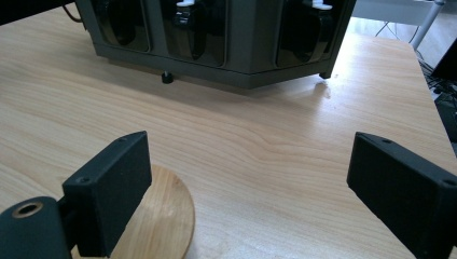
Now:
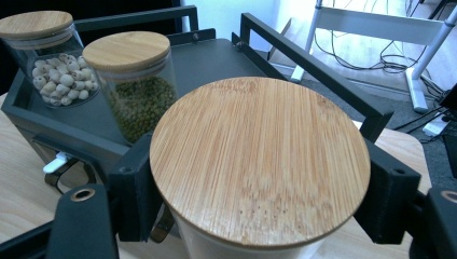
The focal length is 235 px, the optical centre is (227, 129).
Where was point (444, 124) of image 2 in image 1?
[436, 95]
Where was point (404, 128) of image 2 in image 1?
hidden
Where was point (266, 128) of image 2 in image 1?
out of view
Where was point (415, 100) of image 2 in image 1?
hidden
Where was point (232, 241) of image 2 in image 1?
out of view
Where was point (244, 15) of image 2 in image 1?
out of view
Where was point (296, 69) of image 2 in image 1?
hidden
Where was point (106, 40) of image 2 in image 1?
out of view
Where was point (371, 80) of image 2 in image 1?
hidden
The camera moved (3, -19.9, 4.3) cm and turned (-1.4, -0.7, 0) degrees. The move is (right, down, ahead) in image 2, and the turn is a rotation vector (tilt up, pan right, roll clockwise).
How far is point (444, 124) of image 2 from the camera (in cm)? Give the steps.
Same point in image 1: (436, 95)
Lens distortion: small
With the camera's turn undone = (436, 95) rotated by (1.4, 0.7, 0) degrees = (442, 89)
Parallax in y = 89 − 124 = -35 px
Pixels from centre = 89 − 129 = -40 px
Depth = (focal length × move down − pixels from centre × move ahead) / parallax = (235 × (-19.9) − (-40) × 4.3) / (-35) = (-4676.5 − (-172)) / (-35) = -4504.5 / (-35) = 128.7 cm
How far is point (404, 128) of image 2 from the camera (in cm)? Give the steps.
Same point in image 1: hidden, so can't triangulate
Estimated depth ≈ 130.4 cm
